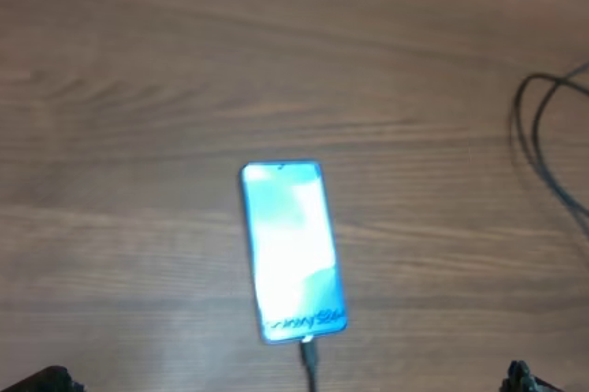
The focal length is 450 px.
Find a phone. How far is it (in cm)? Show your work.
Location: (297, 275)
Edge pixels: (278, 161), (306, 338)
Apparent span = √((306 − 278)² + (338 − 161)²) = 179 px
Real span ≈ 15.9 cm
Depth = focal length × real span ÷ apparent span = 450 × 15.9 ÷ 179 = 40.0 cm
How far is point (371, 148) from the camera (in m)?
0.453
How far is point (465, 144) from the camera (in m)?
0.492
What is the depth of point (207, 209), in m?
0.385
